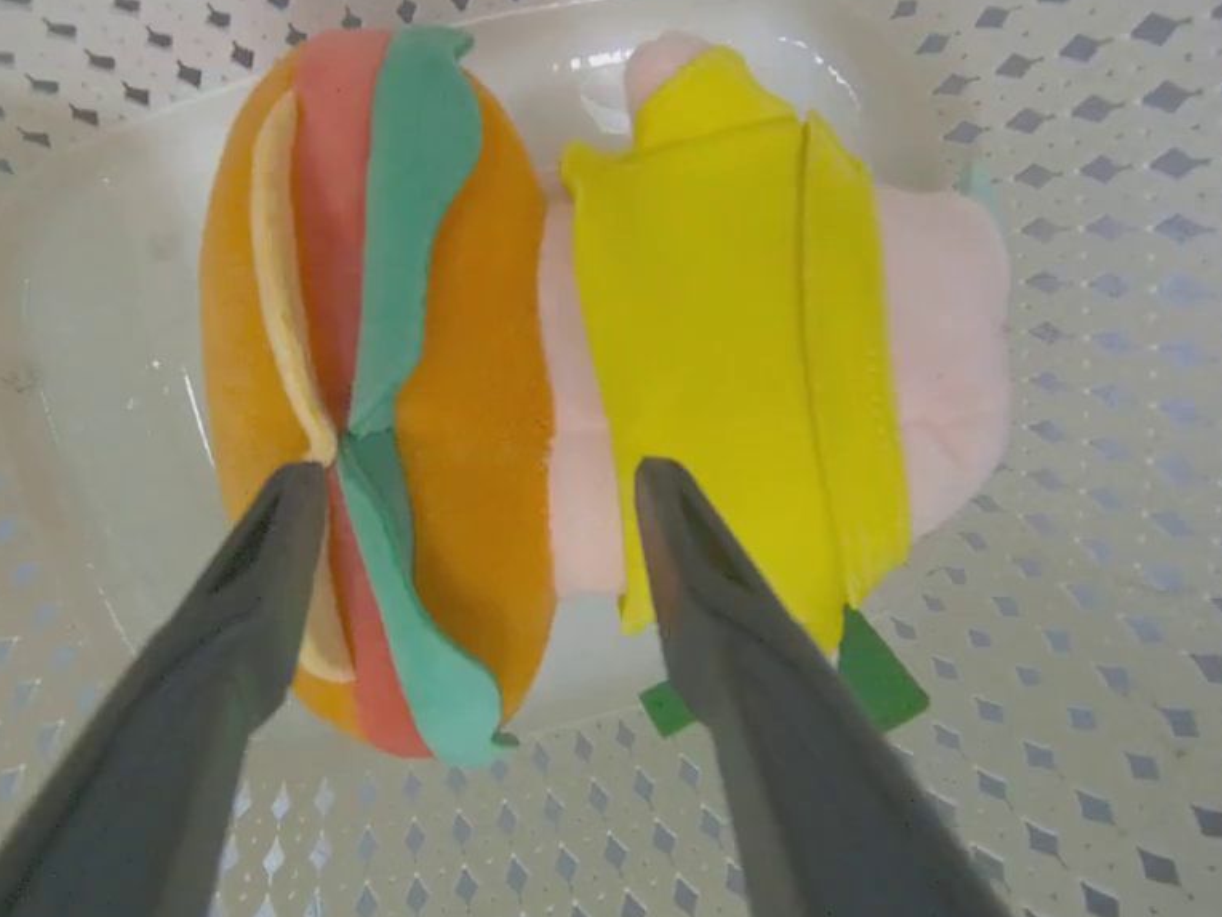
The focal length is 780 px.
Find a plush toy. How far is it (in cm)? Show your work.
Pixel: (728, 309)
Endpoints: (209, 401), (1009, 382)
Span in the image = sqrt((1009 - 209)**2 + (401 - 382)**2) = 800 px
Physical span ~ 14.7 cm
Depth = focal length * physical span / span in the image = 780 * 14.7 / 800 = 14.3 cm
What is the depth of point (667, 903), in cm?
18.0
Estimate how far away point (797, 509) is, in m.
0.134
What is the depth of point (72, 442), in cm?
20.8
